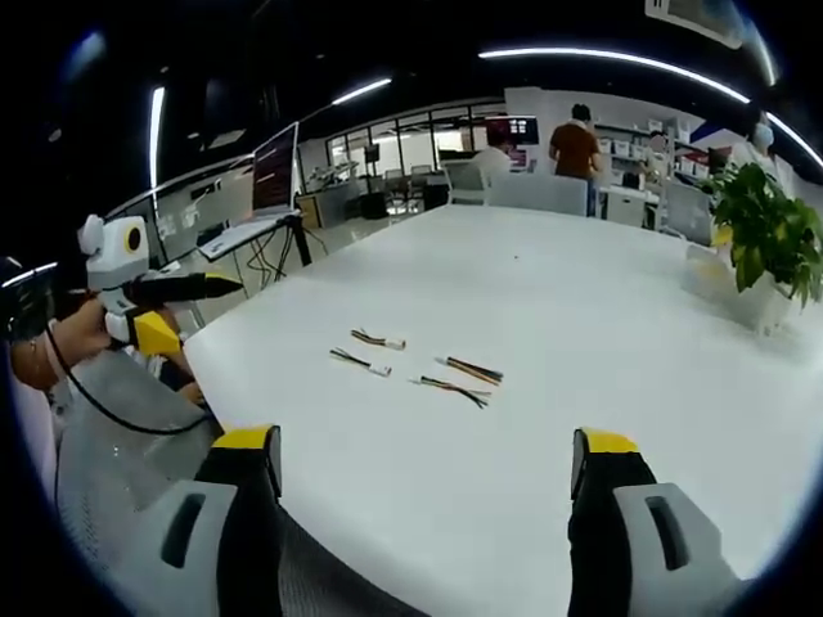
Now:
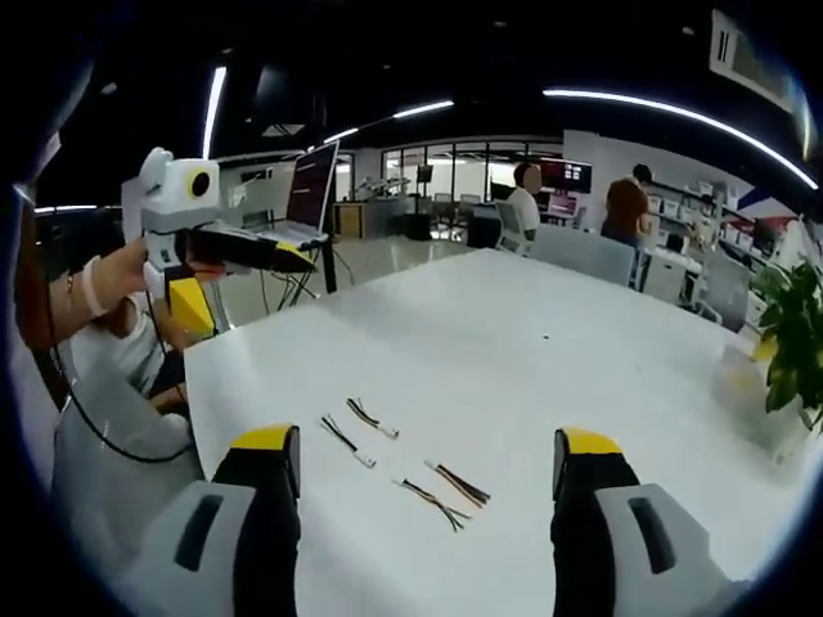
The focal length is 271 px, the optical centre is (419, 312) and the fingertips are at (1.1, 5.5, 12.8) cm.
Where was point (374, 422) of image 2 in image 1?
[381, 340]
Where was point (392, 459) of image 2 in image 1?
[405, 364]
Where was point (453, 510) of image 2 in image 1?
[472, 391]
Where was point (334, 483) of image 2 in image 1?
[355, 395]
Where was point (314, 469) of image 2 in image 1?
[333, 391]
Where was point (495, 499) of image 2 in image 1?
[508, 376]
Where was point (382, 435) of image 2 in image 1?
[390, 349]
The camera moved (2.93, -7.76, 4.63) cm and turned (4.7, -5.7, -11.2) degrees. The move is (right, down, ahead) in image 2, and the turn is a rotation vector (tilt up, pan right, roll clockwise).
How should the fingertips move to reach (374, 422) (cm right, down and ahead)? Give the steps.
Match in image 1: (381, 340)
Lens distortion: too large to triangulate
Depth ≈ 31.7 cm
Right of the camera ≈ -5.6 cm
Down from the camera ≈ 13.9 cm
From the fingertips = (right, down, depth) - fingertips = (-5.6, 13.9, 31.7) - (1.1, 5.5, 12.8) = (-6.7, 8.4, 18.9) cm
Would closing now pinch that exact spot? no
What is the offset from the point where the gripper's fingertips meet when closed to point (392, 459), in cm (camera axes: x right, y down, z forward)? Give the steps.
Match in image 1: (405, 364)
Lens distortion: too large to triangulate
Depth ≈ 27.0 cm
Right of the camera ≈ -3.0 cm
Down from the camera ≈ 16.5 cm
From the fingertips = (right, down, depth) - fingertips = (-3.0, 16.5, 27.0) - (1.1, 5.5, 12.8) = (-4.1, 11.0, 14.2) cm
Would closing now pinch that exact spot? no
